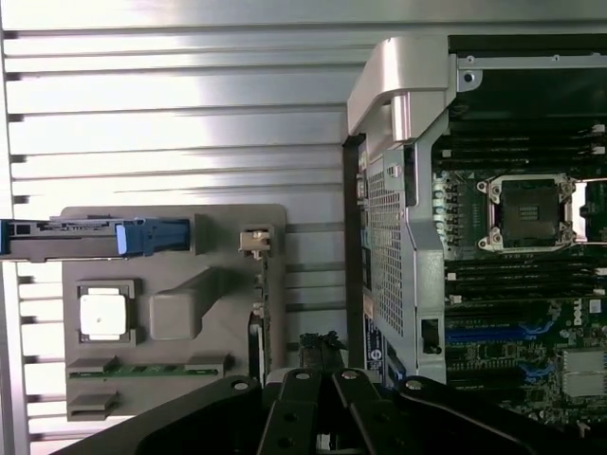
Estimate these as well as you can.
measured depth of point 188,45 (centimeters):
36.5
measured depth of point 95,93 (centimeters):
36.5
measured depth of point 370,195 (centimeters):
31.5
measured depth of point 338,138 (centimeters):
37.2
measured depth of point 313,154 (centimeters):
37.2
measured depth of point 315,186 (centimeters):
37.3
